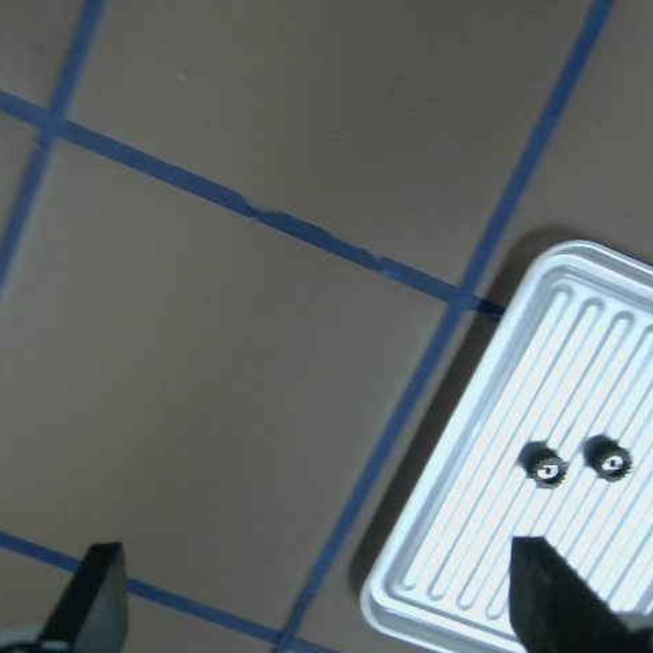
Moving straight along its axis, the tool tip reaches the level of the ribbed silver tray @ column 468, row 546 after 21.6 cm.
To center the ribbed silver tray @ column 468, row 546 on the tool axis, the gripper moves 11.0 cm to the right and 10.1 cm down.
